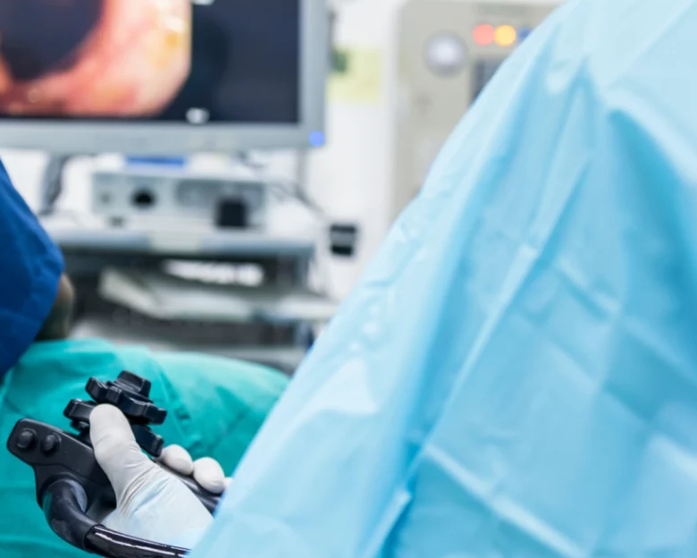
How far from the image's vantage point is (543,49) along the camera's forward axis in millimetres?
425

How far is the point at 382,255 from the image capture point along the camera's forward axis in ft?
1.55

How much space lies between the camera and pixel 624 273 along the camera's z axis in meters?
0.37

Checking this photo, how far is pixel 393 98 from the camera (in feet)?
9.06

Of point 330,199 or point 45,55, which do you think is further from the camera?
point 330,199

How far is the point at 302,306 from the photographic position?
1.54 meters

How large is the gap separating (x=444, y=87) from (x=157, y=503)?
2.07 meters

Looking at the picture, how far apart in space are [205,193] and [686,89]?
4.78ft

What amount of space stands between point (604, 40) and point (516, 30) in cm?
224

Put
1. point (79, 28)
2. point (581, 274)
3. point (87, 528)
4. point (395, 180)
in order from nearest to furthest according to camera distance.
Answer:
point (581, 274) → point (87, 528) → point (79, 28) → point (395, 180)

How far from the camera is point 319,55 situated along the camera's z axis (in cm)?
173

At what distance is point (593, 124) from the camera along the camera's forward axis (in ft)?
1.28

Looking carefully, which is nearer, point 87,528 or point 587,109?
point 587,109

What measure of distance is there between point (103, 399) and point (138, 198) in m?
1.14

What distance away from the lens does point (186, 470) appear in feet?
2.24

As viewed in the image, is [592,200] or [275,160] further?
[275,160]

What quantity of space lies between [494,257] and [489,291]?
16 millimetres

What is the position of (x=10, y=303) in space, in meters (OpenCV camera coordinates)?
(-0.29, 0.02, 0.77)

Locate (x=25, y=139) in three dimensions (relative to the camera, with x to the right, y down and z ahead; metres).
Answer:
(-0.60, -0.26, 1.68)

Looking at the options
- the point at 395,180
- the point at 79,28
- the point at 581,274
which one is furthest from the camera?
the point at 395,180

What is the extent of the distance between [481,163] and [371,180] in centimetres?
254

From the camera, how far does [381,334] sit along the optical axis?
0.44 m

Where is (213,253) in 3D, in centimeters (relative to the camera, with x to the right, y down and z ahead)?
(-25, -5, 164)
